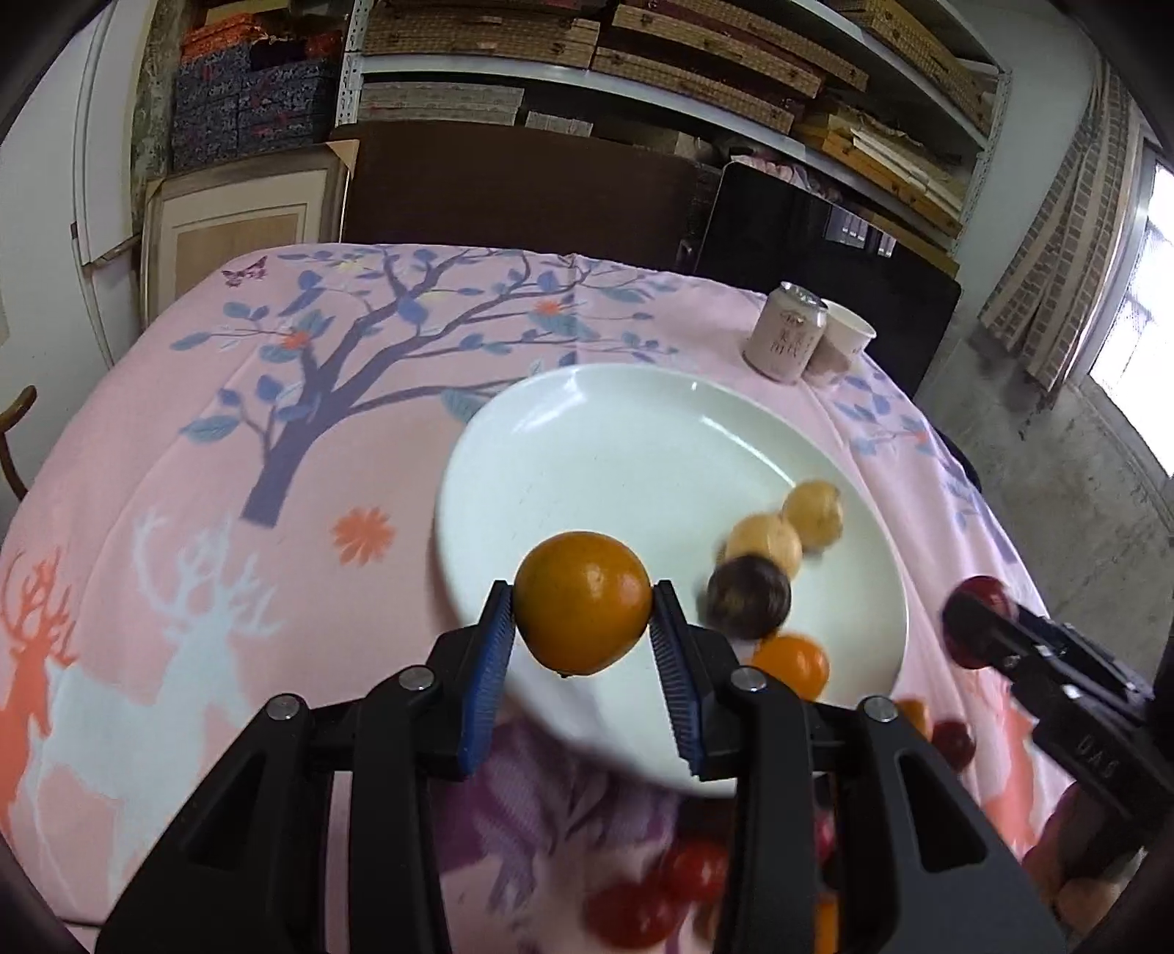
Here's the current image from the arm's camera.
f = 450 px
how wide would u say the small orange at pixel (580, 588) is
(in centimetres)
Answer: 3.5 cm.
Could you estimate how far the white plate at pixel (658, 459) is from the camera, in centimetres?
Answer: 27.7 cm.
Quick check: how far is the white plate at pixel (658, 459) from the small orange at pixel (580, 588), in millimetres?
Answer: 183 mm.
